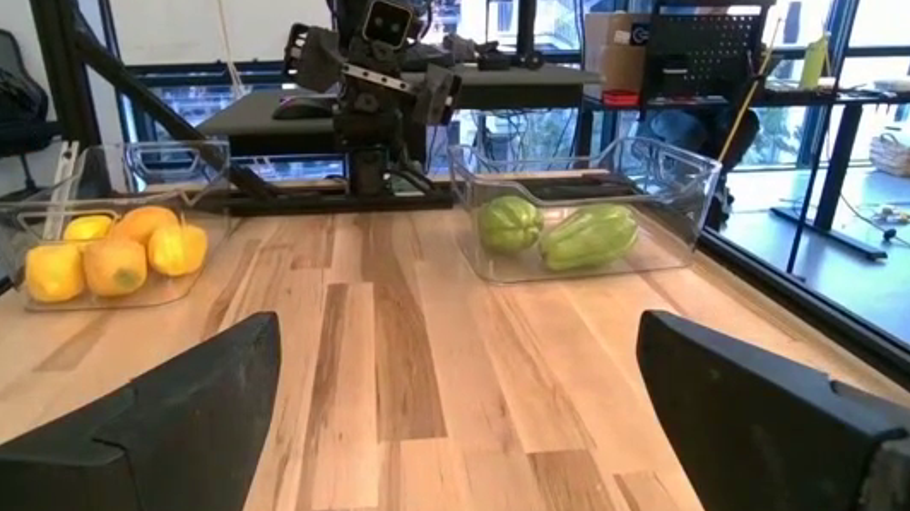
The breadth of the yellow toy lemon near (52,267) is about 4.9 centimeters.
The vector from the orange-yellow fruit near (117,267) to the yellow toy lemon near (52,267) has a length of 5.5 centimeters.
